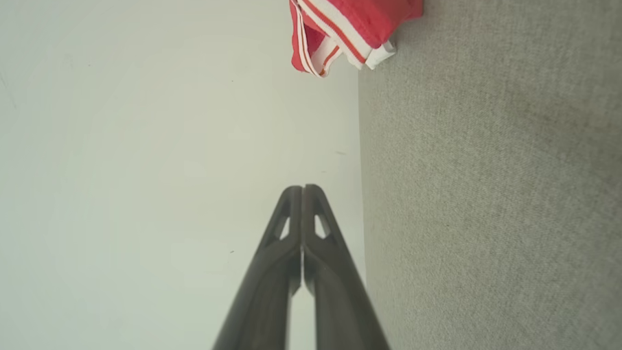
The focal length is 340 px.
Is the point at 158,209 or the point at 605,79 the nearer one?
the point at 605,79

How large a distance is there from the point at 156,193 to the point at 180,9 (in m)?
0.292

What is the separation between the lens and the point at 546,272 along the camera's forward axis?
0.456ft

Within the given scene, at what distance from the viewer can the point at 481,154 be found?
0.571ft

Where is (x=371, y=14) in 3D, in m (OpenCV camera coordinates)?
(0.037, -0.100, 0.211)

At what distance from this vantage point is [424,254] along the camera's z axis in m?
0.255

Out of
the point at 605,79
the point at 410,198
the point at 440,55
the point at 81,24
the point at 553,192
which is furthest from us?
the point at 81,24

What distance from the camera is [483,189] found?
0.175m

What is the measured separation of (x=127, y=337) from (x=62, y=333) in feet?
0.381

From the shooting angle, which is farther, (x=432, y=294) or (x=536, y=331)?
(x=432, y=294)

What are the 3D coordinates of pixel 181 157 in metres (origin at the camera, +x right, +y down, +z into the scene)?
(-0.215, -0.030, 0.565)

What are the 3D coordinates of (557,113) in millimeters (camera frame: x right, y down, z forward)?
(95, -24, 128)

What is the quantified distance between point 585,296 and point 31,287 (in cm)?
77.1

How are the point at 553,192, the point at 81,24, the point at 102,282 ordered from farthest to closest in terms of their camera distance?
the point at 102,282
the point at 81,24
the point at 553,192

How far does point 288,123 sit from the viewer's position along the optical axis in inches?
22.87

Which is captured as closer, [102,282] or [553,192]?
[553,192]

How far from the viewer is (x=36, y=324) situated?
1.986 ft

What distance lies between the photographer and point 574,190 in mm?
123

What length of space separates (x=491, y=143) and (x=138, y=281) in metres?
0.639

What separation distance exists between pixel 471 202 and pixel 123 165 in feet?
1.778

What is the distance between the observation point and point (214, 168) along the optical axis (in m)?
0.579

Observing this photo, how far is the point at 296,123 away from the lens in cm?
58.3

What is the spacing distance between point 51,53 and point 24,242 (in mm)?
316
